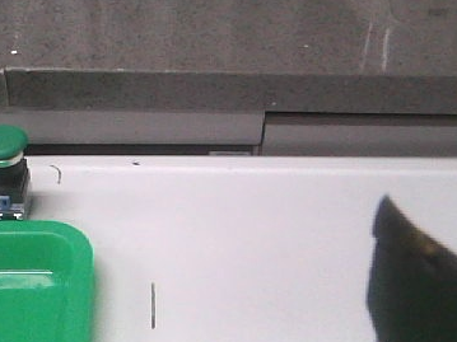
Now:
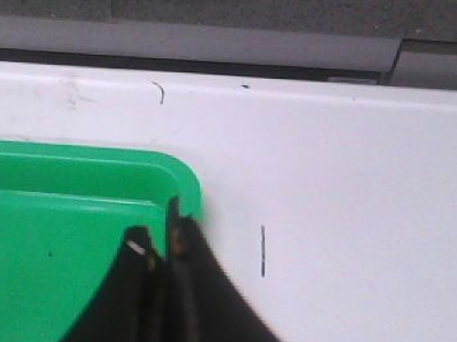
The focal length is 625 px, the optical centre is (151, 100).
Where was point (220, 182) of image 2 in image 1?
[113, 246]
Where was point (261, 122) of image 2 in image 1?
[149, 193]
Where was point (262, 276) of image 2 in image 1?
[152, 328]
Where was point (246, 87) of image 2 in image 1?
[136, 164]
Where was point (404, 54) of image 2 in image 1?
[268, 126]
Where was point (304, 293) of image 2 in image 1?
[190, 335]
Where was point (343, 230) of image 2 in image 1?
[223, 279]
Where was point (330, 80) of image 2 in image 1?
[210, 154]
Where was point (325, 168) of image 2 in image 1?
[206, 227]
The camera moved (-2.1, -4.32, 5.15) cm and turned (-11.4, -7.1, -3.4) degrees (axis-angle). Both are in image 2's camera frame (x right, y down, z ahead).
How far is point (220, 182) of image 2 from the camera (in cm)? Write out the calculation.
In image 1: (113, 246)
Lens distortion: small
Corrected for the turn = (113, 246) rotated by (11.4, 7.1, 3.4) degrees = (186, 119)
Parallax in y = 119 - 182 = -63 px
Pixels from centre = 119 - 100 = 19 px
Depth = (focal length * move down - pixels from centre * move ahead) / parallax = (625 * (-4.32) - 19 * 5.15) / (-63) = (-2700 - 97.85) / (-63) = -2797.85 / (-63) = 44.4 cm
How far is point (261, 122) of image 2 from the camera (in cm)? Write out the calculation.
In image 1: (149, 193)
Lens distortion: small
Corrected for the turn = (149, 193) rotated by (11.4, 7.1, 3.4) degrees = (225, 70)
Parallax in y = 70 - 122 = -52 px
Pixels from centre = 70 - 100 = -30 px
Depth = (focal length * move down - pixels from centre * move ahead) / parallax = (625 * (-4.32) - (-30) * 5.15) / (-52) = (-2700 - (-154.5)) / (-52) = -2545.5 / (-52) = 49.0 cm
